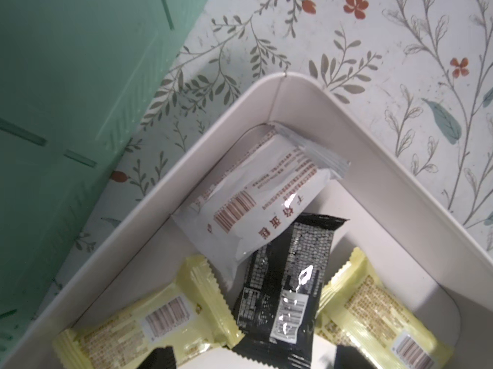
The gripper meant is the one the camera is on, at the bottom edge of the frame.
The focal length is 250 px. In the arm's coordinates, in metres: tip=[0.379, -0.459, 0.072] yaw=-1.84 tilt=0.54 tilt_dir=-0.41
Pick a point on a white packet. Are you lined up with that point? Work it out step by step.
White packet: pixel (253, 201)
Where the gripper would land: (244, 323)
Offset right in the image ≈ 0.004 m
Offset up in the image ≈ 0.062 m
Image right, in the arm's axes = (cos(yaw), sin(yaw)) = (cos(-1.84), sin(-1.84)) = (-0.266, -0.964)
Image up, in the arm's axes = (-sin(yaw), cos(yaw)) = (0.964, -0.266)
Move = offset right × image right + offset up × image up = 0.004 × (-0.266, -0.964) + 0.062 × (0.964, -0.266) = (0.059, -0.020) m
New position = tip + move = (0.379, -0.459) + (0.059, -0.020) = (0.438, -0.479) m
Length of the move = √(0.059² + (-0.020)²) = 0.062 m
Lined up (within 0.02 m)? 0.062 ≥ 0.02, so no
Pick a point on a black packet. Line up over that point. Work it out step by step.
Black packet: pixel (284, 297)
Where the gripper would land: (244, 323)
Offset right in the image ≈ 0.021 m
Offset up in the image ≈ 0.013 m
Image right, in the arm's axes = (cos(yaw), sin(yaw)) = (cos(-1.84), sin(-1.84)) = (-0.266, -0.964)
Image up, in the arm's axes = (-sin(yaw), cos(yaw)) = (0.964, -0.266)
Move = offset right × image right + offset up × image up = 0.021 × (-0.266, -0.964) + 0.013 × (0.964, -0.266) = (0.007, -0.024) m
New position = tip + move = (0.379, -0.459) + (0.007, -0.024) = (0.386, -0.483) m
Length of the move = √(0.007² + (-0.024)²) = 0.025 m
Already lined up (within 0.02 m)? 0.025 ≥ 0.02, so no
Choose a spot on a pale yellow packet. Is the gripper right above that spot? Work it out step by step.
Pale yellow packet: pixel (143, 332)
Where the gripper would land: (244, 323)
Offset right in the image ≈ -0.056 m
Offset up in the image ≈ -0.004 m
Image right, in the arm's axes = (cos(yaw), sin(yaw)) = (cos(-1.84), sin(-1.84)) = (-0.266, -0.964)
Image up, in the arm's axes = (-sin(yaw), cos(yaw)) = (0.964, -0.266)
Move = offset right × image right + offset up × image up = -0.056 × (-0.266, -0.964) + (-0.004) × (0.964, -0.266) = (0.011, 0.055) m
New position = tip + move = (0.379, -0.459) + (0.011, 0.055) = (0.390, -0.404) m
Length of the move = √(0.011² + 0.055²) = 0.056 m
Lined up (within 0.02 m)? 0.056 ≥ 0.02, so no
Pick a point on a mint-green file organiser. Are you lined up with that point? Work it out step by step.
Mint-green file organiser: pixel (13, 170)
Where the gripper would land: (244, 323)
Offset right in the image ≈ -0.083 m
Offset up in the image ≈ 0.065 m
Image right, in the arm's axes = (cos(yaw), sin(yaw)) = (cos(-1.84), sin(-1.84)) = (-0.266, -0.964)
Image up, in the arm's axes = (-sin(yaw), cos(yaw)) = (0.964, -0.266)
Move = offset right × image right + offset up × image up = -0.083 × (-0.266, -0.964) + 0.065 × (0.964, -0.266) = (0.085, 0.063) m
New position = tip + move = (0.379, -0.459) + (0.085, 0.063) = (0.464, -0.396) m
Length of the move = √(0.085² + 0.063²) = 0.106 m
Lined up (within 0.02 m)? 0.106 ≥ 0.02, so no
